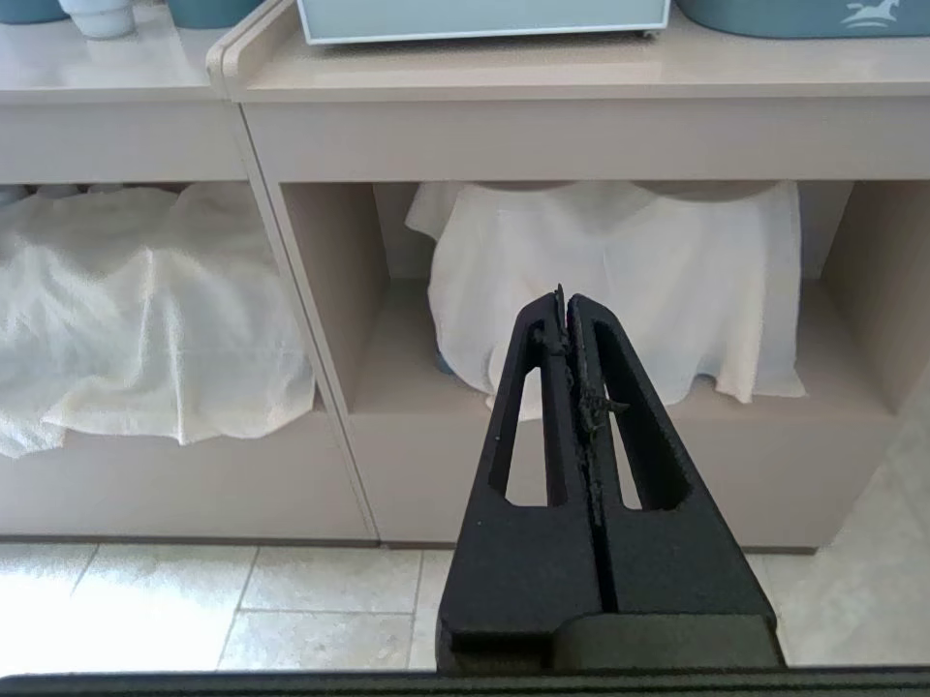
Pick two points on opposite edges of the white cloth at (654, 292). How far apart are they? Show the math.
Actual size ≈ 51.9 cm
Edges: (430, 294), (799, 292)
Size in the image = √((799 - 430)² + (294 - 292)²) = 369 px
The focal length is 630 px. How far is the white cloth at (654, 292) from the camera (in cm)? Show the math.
Distance from the camera = focal length × actual size / size in the image = 630 × 51.9 / 369 = 88.6 cm
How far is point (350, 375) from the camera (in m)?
0.94
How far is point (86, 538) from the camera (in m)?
1.22
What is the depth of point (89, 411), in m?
0.94
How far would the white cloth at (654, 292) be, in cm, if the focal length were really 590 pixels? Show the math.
Distance from the camera = focal length × actual size / size in the image = 590 × 51.9 / 369 = 83.0 cm
